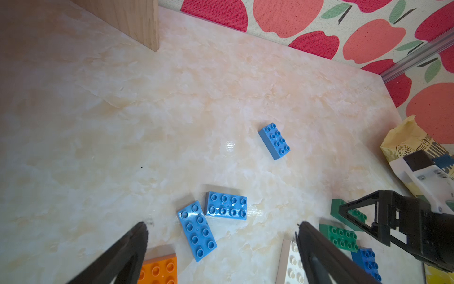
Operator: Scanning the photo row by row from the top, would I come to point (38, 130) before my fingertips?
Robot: yes
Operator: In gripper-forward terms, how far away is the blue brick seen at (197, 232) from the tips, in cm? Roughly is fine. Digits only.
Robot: 8
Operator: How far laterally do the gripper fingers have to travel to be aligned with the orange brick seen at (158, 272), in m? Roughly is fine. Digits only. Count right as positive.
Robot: -0.08
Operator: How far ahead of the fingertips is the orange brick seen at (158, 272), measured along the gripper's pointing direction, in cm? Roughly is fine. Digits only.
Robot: 4
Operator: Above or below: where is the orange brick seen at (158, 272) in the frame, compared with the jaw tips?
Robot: below
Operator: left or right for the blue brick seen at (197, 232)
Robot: left
